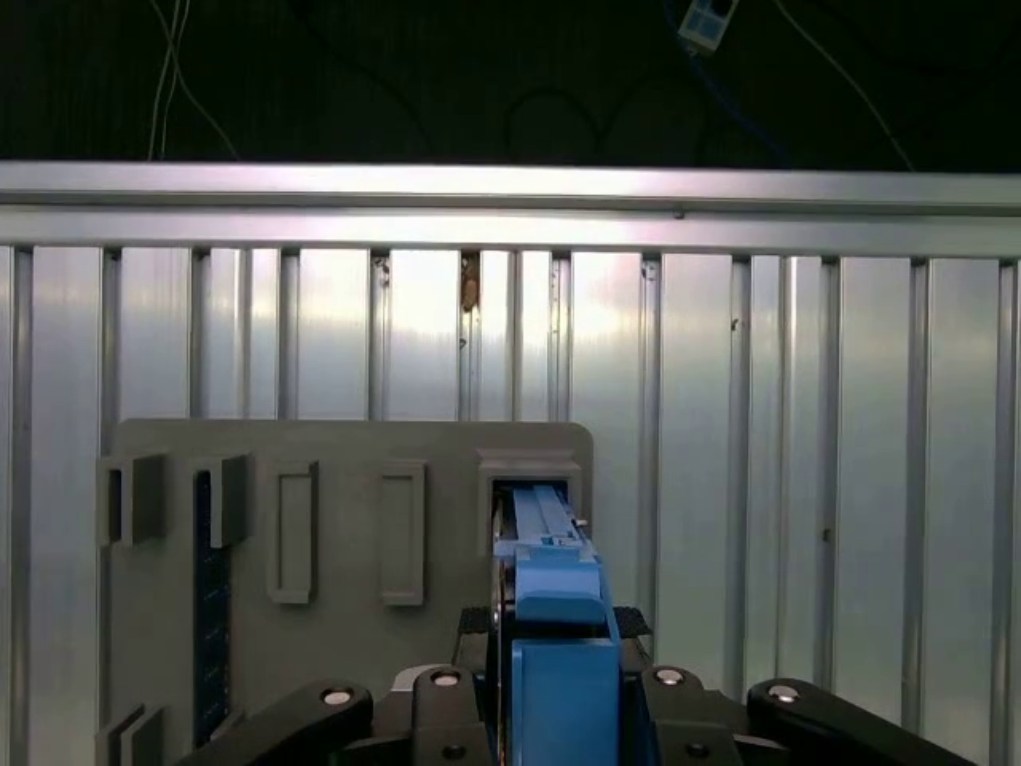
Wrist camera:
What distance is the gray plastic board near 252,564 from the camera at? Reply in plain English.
27.1 cm or so.
